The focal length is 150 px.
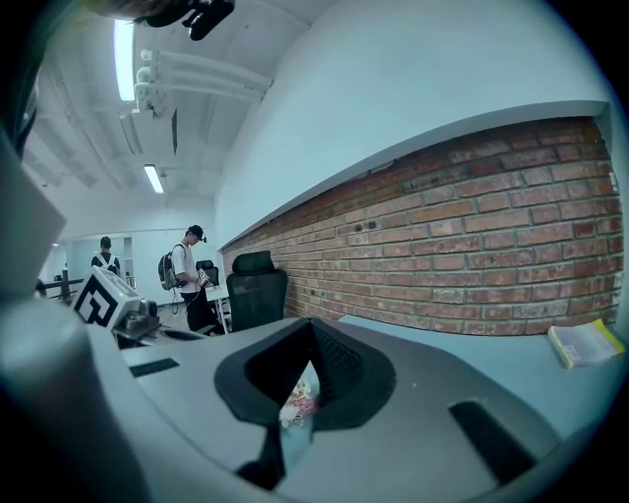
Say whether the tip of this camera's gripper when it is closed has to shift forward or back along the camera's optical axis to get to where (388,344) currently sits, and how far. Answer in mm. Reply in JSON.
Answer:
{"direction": "back", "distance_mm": 45}

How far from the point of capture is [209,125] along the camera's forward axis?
1627 millimetres

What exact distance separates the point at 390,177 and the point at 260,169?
106.1 centimetres

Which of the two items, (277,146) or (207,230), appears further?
(207,230)

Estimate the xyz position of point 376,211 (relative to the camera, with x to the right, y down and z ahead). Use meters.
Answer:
(0.272, -0.149, 0.596)

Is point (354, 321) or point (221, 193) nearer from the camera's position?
point (354, 321)

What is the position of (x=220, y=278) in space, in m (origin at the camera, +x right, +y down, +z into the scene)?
(-2.584, 0.892, 3.707)

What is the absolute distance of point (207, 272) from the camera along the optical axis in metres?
2.44

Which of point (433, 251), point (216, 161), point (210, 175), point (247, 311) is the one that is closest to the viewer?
point (433, 251)

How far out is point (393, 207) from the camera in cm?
54.1

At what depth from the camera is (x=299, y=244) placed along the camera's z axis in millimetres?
1032

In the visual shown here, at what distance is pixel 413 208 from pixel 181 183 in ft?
15.24

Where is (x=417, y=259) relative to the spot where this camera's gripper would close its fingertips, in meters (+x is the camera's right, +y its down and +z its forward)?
(0.394, -0.004, 0.380)

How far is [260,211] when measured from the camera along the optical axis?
3.865 ft

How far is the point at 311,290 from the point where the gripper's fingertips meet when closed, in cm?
89.0

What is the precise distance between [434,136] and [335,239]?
61.1 centimetres

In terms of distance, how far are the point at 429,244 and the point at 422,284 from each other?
152 mm

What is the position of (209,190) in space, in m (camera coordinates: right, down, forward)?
(-2.938, -1.609, 3.573)

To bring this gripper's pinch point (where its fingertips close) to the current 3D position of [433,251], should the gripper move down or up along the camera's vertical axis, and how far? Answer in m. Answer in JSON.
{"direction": "up", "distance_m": 0.034}

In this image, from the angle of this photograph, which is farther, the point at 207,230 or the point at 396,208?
the point at 207,230

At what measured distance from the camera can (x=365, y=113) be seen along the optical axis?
0.43 metres

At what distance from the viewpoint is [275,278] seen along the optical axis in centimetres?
105.2

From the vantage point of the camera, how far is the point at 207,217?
12.340 ft

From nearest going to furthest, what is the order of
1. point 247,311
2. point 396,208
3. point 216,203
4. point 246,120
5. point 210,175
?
point 396,208, point 247,311, point 246,120, point 210,175, point 216,203

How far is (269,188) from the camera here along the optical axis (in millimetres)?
1041

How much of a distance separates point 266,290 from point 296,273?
0.25 metres

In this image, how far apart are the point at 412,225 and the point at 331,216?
1.350 feet
